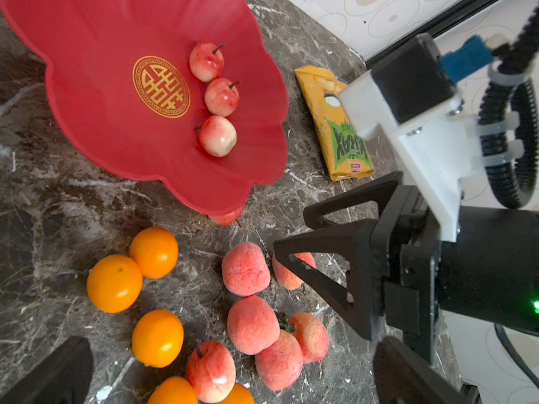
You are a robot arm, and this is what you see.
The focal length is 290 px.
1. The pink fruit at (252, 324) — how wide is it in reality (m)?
0.039 m
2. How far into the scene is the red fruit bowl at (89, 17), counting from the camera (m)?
0.238 m
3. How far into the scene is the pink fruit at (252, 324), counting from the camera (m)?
0.226 m
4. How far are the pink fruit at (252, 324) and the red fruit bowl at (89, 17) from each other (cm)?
26.6 cm
